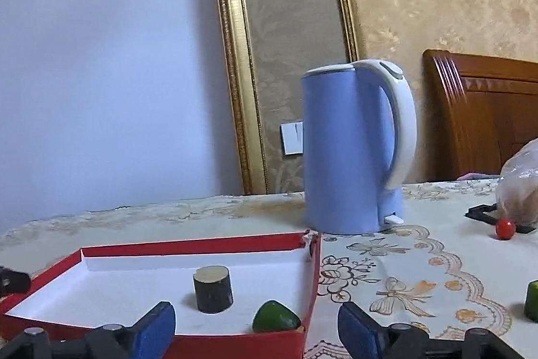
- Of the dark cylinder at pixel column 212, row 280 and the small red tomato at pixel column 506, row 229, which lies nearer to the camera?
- The dark cylinder
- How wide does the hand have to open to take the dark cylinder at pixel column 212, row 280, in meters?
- 0.033 meters
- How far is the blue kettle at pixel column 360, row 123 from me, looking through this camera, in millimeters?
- 444 millimeters
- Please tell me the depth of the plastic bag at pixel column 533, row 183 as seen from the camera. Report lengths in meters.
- 0.348 meters
